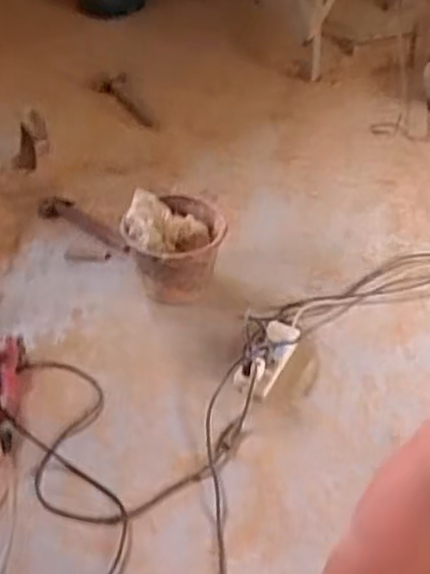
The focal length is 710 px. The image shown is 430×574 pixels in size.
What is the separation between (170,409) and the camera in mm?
1444

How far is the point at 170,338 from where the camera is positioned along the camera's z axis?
1513 millimetres

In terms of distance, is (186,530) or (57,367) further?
(57,367)

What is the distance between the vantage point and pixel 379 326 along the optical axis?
1.64 metres

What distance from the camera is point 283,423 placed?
4.737 ft

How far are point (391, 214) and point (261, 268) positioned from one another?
390 mm

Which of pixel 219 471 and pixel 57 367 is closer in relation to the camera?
pixel 219 471

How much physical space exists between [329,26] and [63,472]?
5.186ft

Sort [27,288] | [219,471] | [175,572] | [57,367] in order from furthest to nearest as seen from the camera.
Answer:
[27,288], [57,367], [219,471], [175,572]

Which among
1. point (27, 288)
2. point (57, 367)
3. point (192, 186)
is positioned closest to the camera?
point (57, 367)

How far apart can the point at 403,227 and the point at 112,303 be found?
2.541ft

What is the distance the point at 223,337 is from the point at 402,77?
0.98 metres

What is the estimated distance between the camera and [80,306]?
1639 millimetres

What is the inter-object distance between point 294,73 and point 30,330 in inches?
48.01

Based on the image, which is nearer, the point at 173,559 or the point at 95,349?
the point at 173,559

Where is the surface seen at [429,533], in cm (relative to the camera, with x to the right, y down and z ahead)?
(10.7, 12.3, 34.9)

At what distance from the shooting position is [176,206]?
161.5 cm

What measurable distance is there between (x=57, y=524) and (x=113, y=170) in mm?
1024

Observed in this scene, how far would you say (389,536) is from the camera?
36.2 centimetres

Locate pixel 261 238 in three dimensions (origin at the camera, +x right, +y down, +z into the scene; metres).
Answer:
(0.114, -0.119, 1.766)

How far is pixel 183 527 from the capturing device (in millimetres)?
1269

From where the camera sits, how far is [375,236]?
1806mm

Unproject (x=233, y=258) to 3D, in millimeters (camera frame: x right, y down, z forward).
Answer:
(44, -68, 1740)
